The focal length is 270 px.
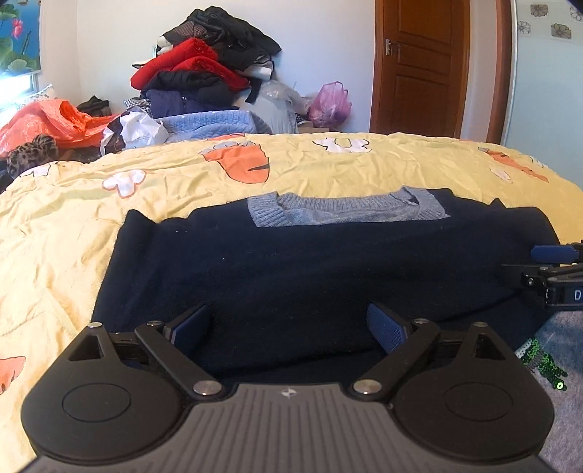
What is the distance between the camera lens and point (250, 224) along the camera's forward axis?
0.741 ft

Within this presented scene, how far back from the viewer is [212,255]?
0.189 metres

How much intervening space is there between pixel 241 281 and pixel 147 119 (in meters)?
0.603

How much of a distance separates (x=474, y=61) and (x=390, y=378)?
268.4cm

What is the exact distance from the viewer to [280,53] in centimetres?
171.0

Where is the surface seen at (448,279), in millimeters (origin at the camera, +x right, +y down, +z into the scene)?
(107, 25, 158)

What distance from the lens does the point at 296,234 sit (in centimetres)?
21.1

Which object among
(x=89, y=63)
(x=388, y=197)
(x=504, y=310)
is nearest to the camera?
(x=504, y=310)

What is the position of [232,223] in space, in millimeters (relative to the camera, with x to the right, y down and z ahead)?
(-47, -16, 228)

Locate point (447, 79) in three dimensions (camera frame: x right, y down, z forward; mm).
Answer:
(1364, -1380, 1718)

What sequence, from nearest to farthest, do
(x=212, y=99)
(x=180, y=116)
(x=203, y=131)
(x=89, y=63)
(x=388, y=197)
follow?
(x=388, y=197)
(x=203, y=131)
(x=180, y=116)
(x=212, y=99)
(x=89, y=63)

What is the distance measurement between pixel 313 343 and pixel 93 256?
0.196m

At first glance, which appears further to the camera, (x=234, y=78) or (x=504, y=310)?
(x=234, y=78)

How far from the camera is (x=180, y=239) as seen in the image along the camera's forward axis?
20.8 centimetres

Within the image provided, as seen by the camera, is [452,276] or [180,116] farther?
[180,116]

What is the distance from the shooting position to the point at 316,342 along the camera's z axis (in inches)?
4.86

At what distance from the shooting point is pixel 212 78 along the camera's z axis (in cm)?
123.2

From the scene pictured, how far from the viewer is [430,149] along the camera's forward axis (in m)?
0.441

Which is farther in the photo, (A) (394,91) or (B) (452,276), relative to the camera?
(A) (394,91)

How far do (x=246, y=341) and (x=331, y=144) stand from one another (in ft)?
1.244

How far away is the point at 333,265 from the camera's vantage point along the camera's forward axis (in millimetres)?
169

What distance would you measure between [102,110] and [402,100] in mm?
2544

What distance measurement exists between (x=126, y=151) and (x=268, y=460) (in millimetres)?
576
